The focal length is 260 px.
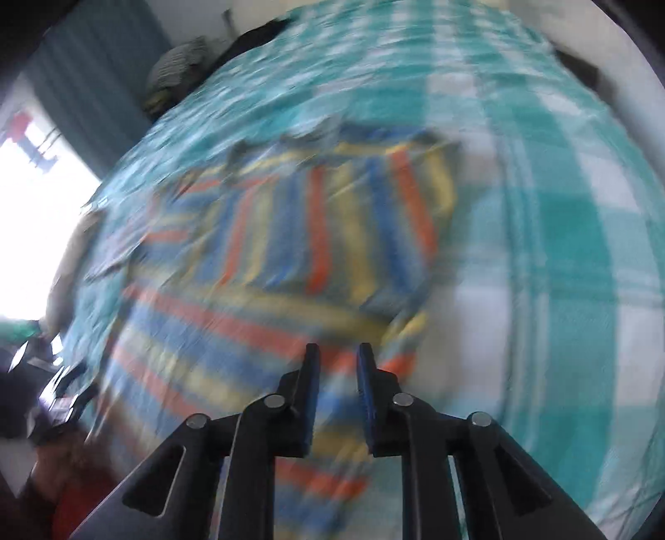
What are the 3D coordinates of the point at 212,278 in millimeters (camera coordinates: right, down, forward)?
(-109, -6, 209)

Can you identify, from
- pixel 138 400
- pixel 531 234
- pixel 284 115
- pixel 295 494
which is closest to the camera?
pixel 295 494

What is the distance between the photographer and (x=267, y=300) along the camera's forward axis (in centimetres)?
17.8

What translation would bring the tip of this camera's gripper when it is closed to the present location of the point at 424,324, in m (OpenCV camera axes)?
(0.051, -0.014, 0.014)

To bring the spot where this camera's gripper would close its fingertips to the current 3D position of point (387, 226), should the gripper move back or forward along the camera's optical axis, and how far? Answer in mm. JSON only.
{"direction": "forward", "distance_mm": 45}

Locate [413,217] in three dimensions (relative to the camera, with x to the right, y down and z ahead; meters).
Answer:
(0.055, -0.048, 0.172)

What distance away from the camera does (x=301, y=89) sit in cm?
31.4

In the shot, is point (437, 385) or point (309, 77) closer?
point (437, 385)

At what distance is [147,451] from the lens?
0.489ft

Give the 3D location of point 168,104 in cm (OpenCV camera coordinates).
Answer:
(-133.7, -144.4, 131.8)

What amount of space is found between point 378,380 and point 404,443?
29mm

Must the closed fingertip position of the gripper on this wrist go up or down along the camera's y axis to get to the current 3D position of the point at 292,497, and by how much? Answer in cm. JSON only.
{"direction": "down", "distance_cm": 9.1}

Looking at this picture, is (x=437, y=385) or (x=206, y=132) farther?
(x=206, y=132)

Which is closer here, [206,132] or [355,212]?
[355,212]

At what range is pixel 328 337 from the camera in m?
0.151

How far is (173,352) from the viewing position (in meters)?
0.186

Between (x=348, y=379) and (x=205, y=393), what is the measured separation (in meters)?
0.110

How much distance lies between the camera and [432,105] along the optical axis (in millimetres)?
225

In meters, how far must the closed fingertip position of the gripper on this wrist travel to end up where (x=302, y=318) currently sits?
0.043

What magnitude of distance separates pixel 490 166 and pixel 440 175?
4.9cm

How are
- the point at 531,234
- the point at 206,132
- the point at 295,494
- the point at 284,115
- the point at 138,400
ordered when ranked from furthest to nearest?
the point at 206,132 > the point at 284,115 > the point at 138,400 > the point at 531,234 > the point at 295,494

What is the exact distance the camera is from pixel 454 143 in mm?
188

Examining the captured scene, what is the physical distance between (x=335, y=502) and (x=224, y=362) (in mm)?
121

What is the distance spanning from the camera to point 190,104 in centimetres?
75.9

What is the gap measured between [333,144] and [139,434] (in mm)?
346

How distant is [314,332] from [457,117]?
0.254m

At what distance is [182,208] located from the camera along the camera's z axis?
283 mm
